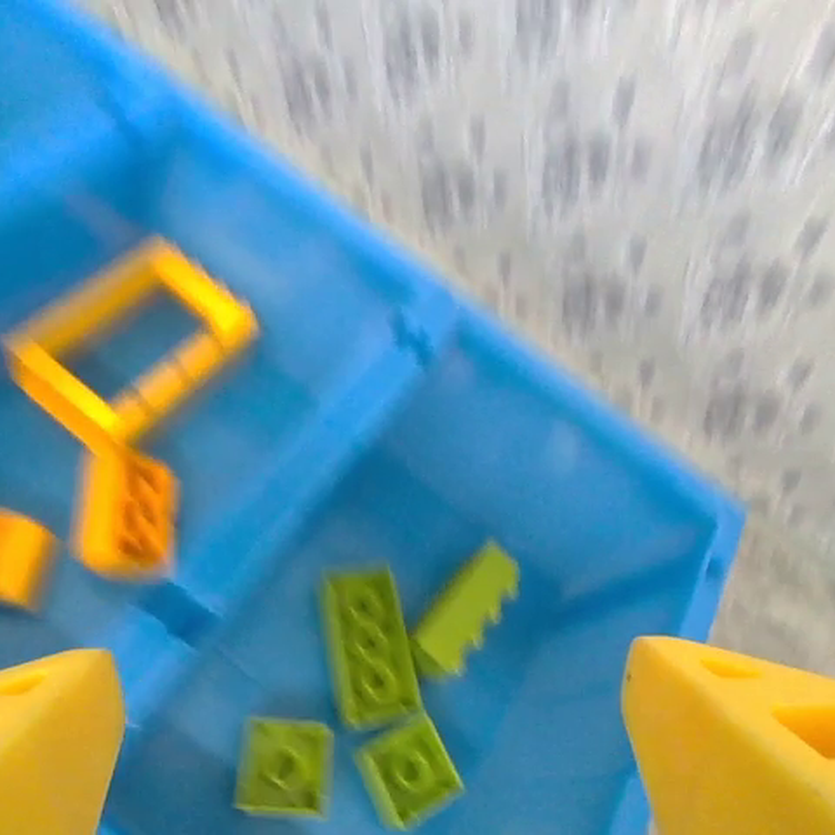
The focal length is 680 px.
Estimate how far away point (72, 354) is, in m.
0.330
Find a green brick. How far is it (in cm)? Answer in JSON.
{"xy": [409, 774], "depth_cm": 27.3}
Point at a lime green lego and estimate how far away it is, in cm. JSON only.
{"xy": [364, 621], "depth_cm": 29.5}
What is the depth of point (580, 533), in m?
0.316
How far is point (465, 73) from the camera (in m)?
0.380
